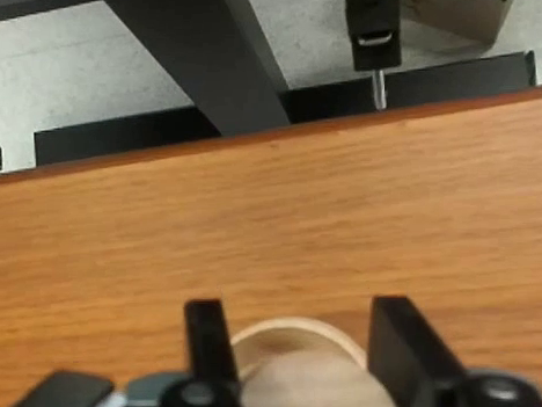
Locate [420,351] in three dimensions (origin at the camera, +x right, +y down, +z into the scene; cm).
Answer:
(2.5, 2.5, 14.8)

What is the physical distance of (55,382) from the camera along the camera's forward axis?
0.395 ft

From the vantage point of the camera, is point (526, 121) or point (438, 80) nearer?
point (526, 121)

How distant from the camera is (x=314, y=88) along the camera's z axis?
102.9 cm

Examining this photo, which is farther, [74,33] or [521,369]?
[74,33]

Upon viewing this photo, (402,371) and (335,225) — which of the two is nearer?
(402,371)

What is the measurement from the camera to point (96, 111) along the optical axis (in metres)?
1.121

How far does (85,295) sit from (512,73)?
2.558 ft

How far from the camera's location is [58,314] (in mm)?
303

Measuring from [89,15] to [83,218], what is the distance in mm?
892

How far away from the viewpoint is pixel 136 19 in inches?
24.75

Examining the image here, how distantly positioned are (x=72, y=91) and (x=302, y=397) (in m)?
1.039

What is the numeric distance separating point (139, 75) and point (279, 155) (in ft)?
2.801

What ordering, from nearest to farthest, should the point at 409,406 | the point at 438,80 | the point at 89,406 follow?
the point at 89,406, the point at 409,406, the point at 438,80

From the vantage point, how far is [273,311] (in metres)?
0.292

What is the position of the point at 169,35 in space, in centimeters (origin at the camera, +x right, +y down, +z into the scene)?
(-7.9, -12.9, 66.1)

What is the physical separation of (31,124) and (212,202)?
2.920 feet

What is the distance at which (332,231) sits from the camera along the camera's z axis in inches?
11.57

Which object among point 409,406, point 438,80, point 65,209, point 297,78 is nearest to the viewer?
point 409,406

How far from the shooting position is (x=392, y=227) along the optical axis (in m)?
0.291

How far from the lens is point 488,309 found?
0.283 metres

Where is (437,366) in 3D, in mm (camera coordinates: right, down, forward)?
(27, 27, 142)

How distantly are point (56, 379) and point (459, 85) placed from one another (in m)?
0.917
